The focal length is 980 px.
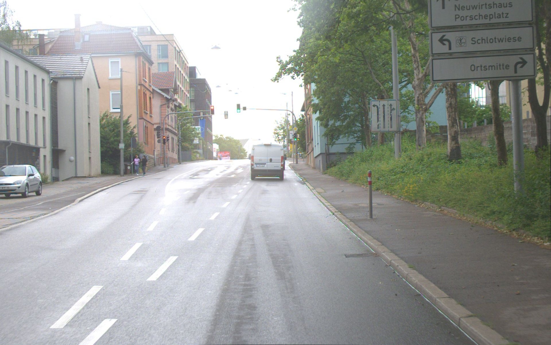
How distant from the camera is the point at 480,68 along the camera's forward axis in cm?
1881

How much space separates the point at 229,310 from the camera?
393 inches

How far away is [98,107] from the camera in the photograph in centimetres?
7869

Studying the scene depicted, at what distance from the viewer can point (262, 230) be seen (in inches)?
804

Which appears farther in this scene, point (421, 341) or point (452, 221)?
point (452, 221)

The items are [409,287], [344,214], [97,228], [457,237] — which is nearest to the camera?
[409,287]

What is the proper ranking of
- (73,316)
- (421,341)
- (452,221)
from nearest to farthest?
(421,341), (73,316), (452,221)

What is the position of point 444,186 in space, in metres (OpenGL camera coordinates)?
(4.71, -0.48, -27.19)

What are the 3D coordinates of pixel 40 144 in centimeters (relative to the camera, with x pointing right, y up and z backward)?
(-1396, 143, -5886)

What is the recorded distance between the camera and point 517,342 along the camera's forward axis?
772 centimetres

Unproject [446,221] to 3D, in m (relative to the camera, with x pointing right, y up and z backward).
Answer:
(3.50, -1.05, -19.92)

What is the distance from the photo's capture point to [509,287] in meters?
10.6

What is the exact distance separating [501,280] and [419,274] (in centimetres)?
129

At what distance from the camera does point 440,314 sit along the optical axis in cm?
945

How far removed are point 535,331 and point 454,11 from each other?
462 inches

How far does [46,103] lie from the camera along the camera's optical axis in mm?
68674

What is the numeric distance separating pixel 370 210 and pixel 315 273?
11.9 meters

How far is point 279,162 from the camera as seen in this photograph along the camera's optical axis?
196 ft

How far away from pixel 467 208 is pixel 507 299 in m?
11.9

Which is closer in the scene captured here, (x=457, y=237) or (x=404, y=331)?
(x=404, y=331)

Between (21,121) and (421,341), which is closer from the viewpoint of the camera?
(421,341)

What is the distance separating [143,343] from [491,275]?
16.5ft

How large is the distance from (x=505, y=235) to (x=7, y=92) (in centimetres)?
4698
